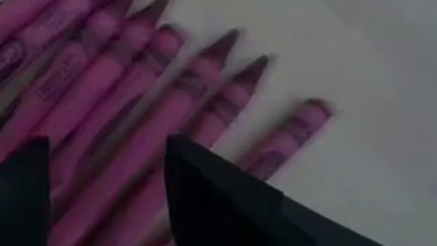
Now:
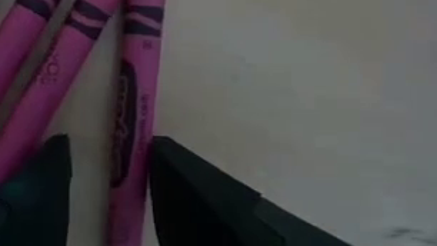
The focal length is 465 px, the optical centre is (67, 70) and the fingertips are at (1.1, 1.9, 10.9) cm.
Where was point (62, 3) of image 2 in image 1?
[205, 94]
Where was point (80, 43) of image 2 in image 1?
[217, 128]
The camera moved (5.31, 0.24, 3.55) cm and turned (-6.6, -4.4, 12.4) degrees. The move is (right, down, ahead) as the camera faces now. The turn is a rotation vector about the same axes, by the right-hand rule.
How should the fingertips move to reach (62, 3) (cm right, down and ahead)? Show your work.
In image 1: (205, 94)
Lens distortion: small
Corrected for the turn = (205, 94) rotated by (6.6, 4.4, -12.4) degrees = (241, 6)
Parallax in x = 241 - 62 = 179 px
Pixels from centre = 241 - 67 = 174 px
Depth = (focal length × move right - pixels from centre × move ahead) / parallax = (465 × 5.31 - 174 × 3.55) / 179 = (2469.15 - 617.7) / 179 = 1851.45 / 179 = 10.3 cm
Right of the camera = (x - centre x) × depth / focal length = (62 - 67) × 10.3 / 465 = -0.1 cm
Down from the camera = (y - centre y) × depth / focal length = (3 - 70) × 10.3 / 465 = -1.5 cm
From the fingertips = (right, down, depth) - fingertips = (-0.1, -1.5, 10.3) - (1.1, 1.9, 10.9) = (-1.2, -3.4, -0.6) cm
If I closed now, would that point be between the fingertips? no
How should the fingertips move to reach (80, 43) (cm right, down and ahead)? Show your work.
In image 1: (217, 128)
Lens distortion: small
Corrected for the turn = (217, 128) rotated by (6.6, 4.4, -12.4) degrees = (260, 37)
Parallax in x = 260 - 80 = 180 px
Pixels from centre = 260 - 67 = 193 px
Depth = (focal length × move right - pixels from centre × move ahead) / parallax = (465 × 5.31 - 193 × 3.55) / 180 = (2469.15 - 685.15) / 180 = 1784 / 180 = 9.9 cm
Right of the camera = (x - centre x) × depth / focal length = (80 - 67) × 9.9 / 465 = 0.3 cm
Down from the camera = (y - centre y) × depth / focal length = (43 - 70) × 9.9 / 465 = -0.6 cm
From the fingertips = (right, down, depth) - fingertips = (0.3, -0.6, 9.9) - (1.1, 1.9, 10.9) = (-0.8, -2.5, -1.0) cm
If I closed now, would that point be between the fingertips? no
